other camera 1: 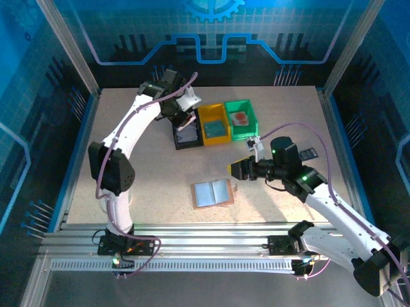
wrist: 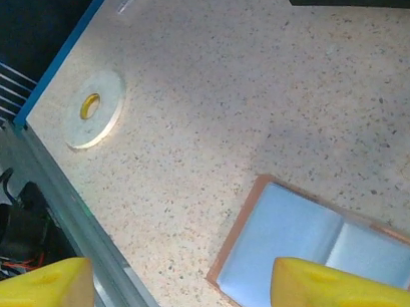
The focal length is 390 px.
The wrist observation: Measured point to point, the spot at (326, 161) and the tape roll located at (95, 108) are 0.34 m apart.
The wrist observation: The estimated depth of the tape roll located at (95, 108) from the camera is 0.55 m.
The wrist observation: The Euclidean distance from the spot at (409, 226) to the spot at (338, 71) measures 0.14 m.
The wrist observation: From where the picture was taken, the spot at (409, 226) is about 0.28 m away.
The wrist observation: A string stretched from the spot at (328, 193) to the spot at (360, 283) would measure 0.25 m.
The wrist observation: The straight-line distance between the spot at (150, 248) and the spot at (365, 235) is 0.21 m.
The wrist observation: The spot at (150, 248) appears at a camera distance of 0.40 m.
